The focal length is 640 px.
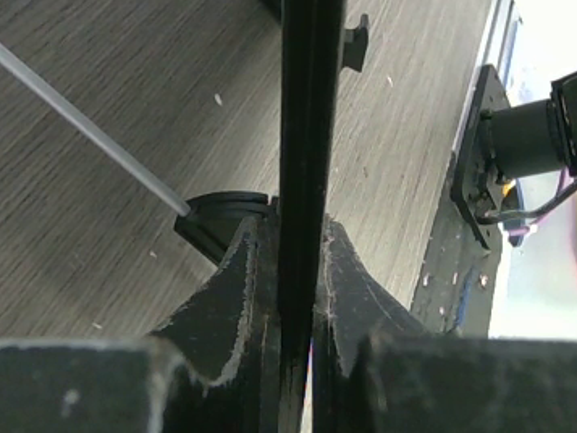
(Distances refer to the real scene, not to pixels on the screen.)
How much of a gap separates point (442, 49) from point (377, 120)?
0.164m

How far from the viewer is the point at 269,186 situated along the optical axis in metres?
0.298

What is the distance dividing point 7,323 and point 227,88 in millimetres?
142

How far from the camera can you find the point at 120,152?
0.736 feet

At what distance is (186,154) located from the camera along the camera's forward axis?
0.839ft

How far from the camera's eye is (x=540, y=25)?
30.56 inches

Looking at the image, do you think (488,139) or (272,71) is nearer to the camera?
(272,71)

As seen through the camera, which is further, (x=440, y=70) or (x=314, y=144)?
(x=440, y=70)

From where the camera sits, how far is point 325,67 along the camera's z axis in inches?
2.66

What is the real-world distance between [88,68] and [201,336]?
16.6cm

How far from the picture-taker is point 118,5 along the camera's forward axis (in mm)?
237

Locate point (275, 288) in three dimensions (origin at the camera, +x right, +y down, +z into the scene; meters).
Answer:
(-0.002, 0.011, 0.100)

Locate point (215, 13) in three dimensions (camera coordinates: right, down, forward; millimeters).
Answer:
(-33, -93, 284)

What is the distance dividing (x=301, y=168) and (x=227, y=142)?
20.2cm

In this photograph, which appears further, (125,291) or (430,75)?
(430,75)

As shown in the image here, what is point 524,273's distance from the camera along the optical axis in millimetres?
608

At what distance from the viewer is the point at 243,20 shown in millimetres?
300

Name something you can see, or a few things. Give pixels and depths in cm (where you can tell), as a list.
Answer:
- wire stand [89,126]
- thin dark strip [322,7]: 6.2 cm
